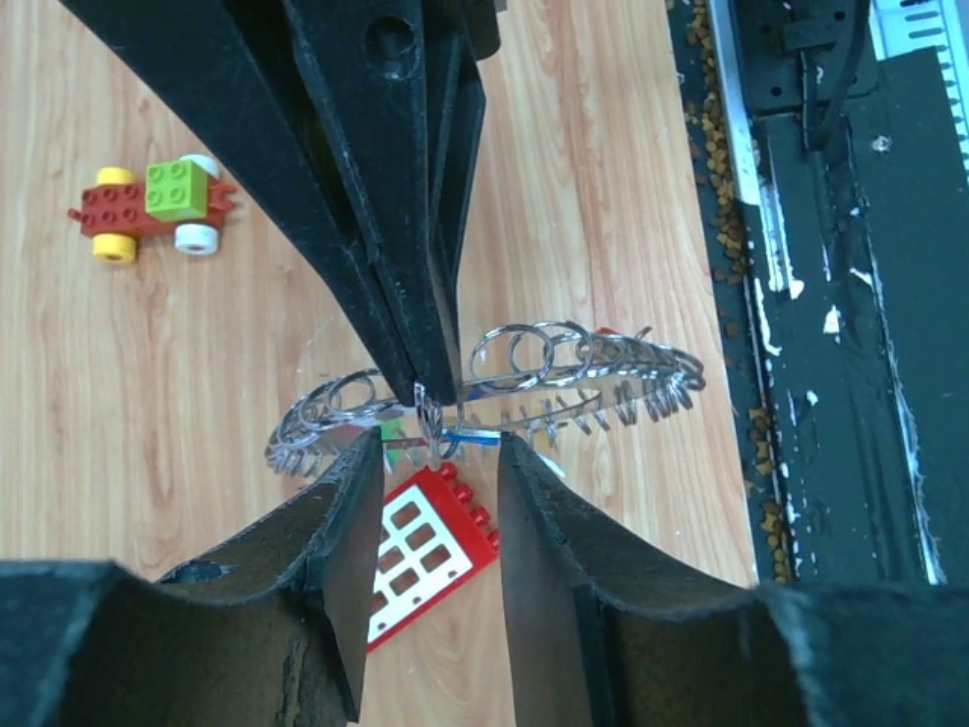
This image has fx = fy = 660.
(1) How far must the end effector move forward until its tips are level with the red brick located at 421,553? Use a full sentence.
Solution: The forward distance from the fingertips along the approach axis to the red brick located at 421,553 is 2.6 in.
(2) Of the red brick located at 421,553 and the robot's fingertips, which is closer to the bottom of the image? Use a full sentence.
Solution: The red brick located at 421,553 is closer to the bottom edge than the robot's fingertips.
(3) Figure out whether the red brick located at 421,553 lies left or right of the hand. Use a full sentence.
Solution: Horizontally, the red brick located at 421,553 is offset from the gripper to the left.
